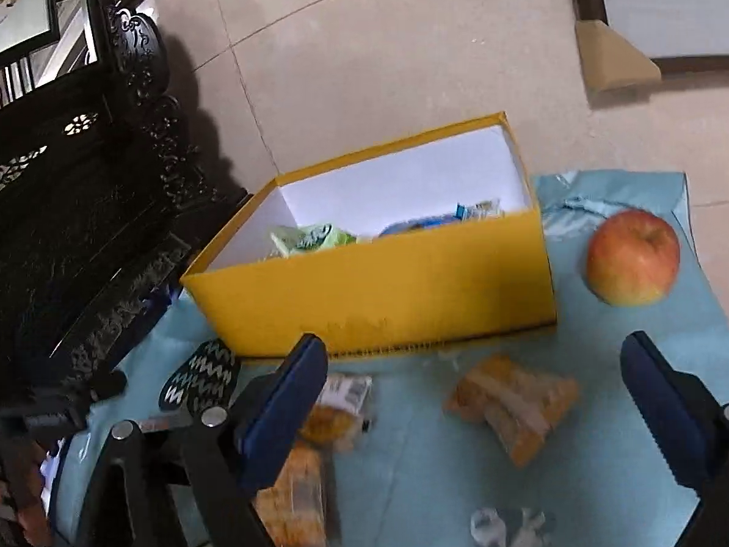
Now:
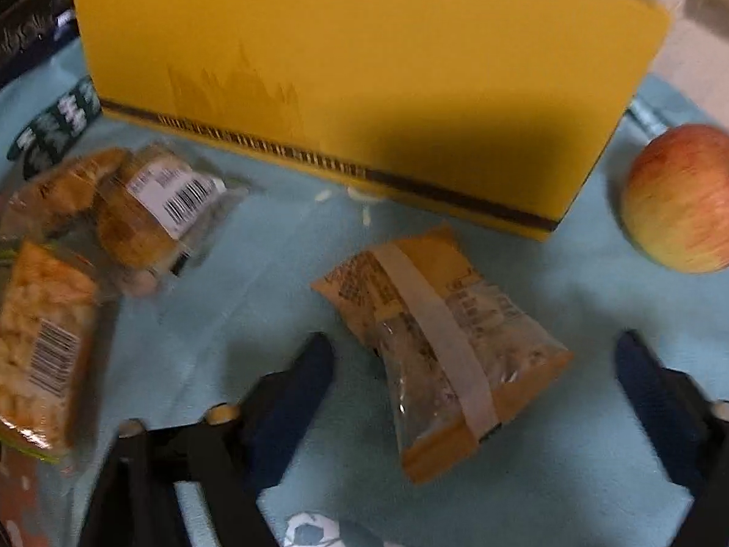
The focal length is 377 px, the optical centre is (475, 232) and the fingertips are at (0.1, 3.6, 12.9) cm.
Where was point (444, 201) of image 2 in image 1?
[492, 337]
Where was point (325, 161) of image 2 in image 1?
[419, 344]
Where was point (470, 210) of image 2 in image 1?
[507, 335]
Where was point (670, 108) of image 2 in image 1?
[614, 190]
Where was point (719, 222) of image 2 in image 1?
[639, 272]
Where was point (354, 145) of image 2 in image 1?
[429, 330]
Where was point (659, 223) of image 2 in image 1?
[611, 290]
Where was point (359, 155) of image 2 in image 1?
[434, 334]
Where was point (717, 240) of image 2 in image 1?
[645, 281]
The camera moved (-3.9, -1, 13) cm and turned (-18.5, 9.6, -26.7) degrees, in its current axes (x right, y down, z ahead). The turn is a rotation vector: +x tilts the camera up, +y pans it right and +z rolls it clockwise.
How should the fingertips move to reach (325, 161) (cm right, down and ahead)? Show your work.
Match in image 1: (419, 344)
Lens distortion: too large to triangulate
Depth ~ 16.5 cm
Right of the camera ~ -7.0 cm
Down from the camera ~ -3.4 cm
Offset = (right, down, depth) - fingertips = (-7.0, -3.4, 16.5) - (0.1, 3.6, 12.9) = (-7.1, -7.0, 3.6) cm
Between the fingers? no
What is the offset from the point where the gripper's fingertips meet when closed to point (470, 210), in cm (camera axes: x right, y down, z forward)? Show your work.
Match in image 1: (507, 335)
Lens distortion: small
Corrected for the turn = (507, 335) rotated by (18.5, -9.6, 26.7) degrees = (425, 204)
Disparity in x = 425 - 470 = -45 px
Pixels from centre = 425 - 475 = -50 px
Depth = (focal length * move right - pixels from centre * move ahead) / disparity = (377 * (-3.9) - (-50) * 13) / (-45) = (-1470.3 - (-650)) / (-45) = -820.3 / (-45) = 18.2 cm
Right of the camera = (x - centre x) * depth / focal length = (470 - 475) * 18.2 / 377 = -0.2 cm
Down from the camera = (y - centre y) * depth / focal length = (210 - 232) * 18.2 / 377 = -1.1 cm
Offset = (right, down, depth) - fingertips = (-0.2, -1.1, 18.2) - (0.1, 3.6, 12.9) = (-0.3, -4.7, 5.3) cm
Between the fingers? no
